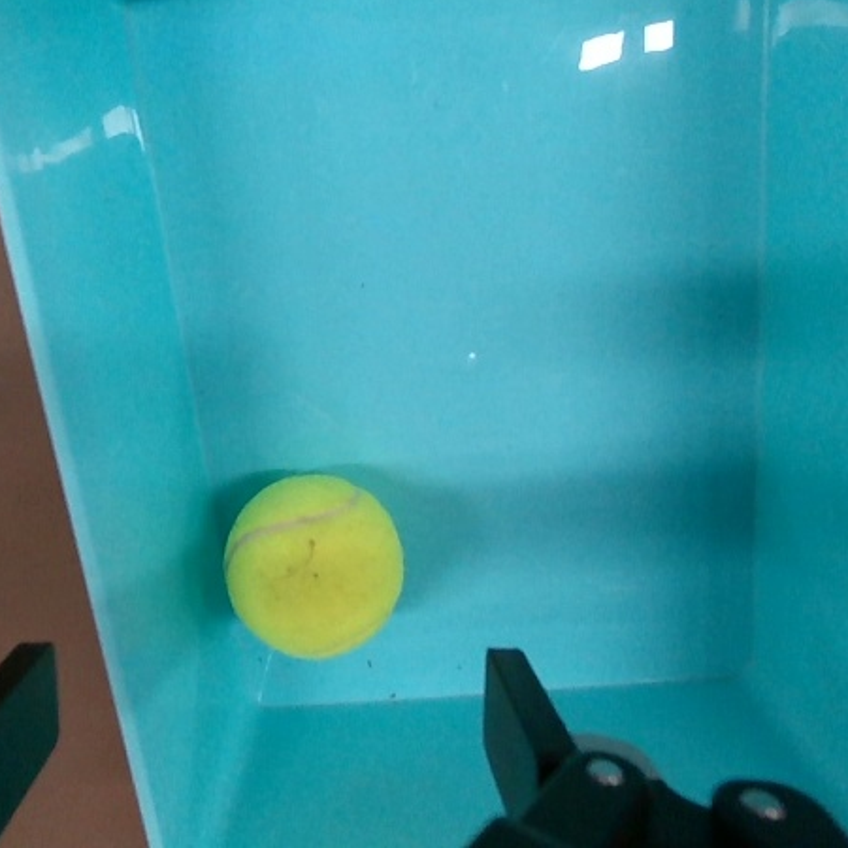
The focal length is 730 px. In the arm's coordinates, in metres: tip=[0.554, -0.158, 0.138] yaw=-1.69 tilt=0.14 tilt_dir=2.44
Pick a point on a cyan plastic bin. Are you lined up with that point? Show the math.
Cyan plastic bin: pixel (522, 236)
Going straight down, the gripper lands at: (310, 515)
Offset right in the picture ≈ 0.075 m
Offset up in the picture ≈ 0.091 m
Picture right, in the arm's axes = (cos(yaw), sin(yaw)) = (cos(-1.69), sin(-1.69)) = (-0.119, -0.993)
Picture up, in the arm's axes = (-sin(yaw), cos(yaw)) = (0.993, -0.119)
Move = offset right × picture right + offset up × picture up = 0.075 × (-0.119, -0.993) + 0.091 × (0.993, -0.119) = (0.081, -0.085) m
Goal = tip + move = (0.554, -0.158) + (0.081, -0.085) = (0.635, -0.243) m
Length of the move = √(0.081² + (-0.085)²) = 0.117 m
Lined up (within 0.02 m)? 0.117 ≥ 0.02, so no
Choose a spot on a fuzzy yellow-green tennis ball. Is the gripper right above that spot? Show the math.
Fuzzy yellow-green tennis ball: pixel (313, 554)
Going straight down, the gripper lands at: (310, 515)
Offset right in the picture ≈ 0.002 m
Offset up in the picture ≈ -0.011 m
Picture right, in the arm's axes = (cos(yaw), sin(yaw)) = (cos(-1.69), sin(-1.69)) = (-0.119, -0.993)
Picture up, in the arm's axes = (-sin(yaw), cos(yaw)) = (0.993, -0.119)
Move = offset right × picture right + offset up × picture up = 0.002 × (-0.119, -0.993) + (-0.011) × (0.993, -0.119) = (-0.011, -0.001) m
Goal = tip + move = (0.554, -0.158) + (-0.011, -0.001) = (0.543, -0.159) m
Length of the move = √((-0.011)² + (-0.001)²) = 0.011 m
Lined up (within 0.02 m)? 0.011 < 0.02, so yes
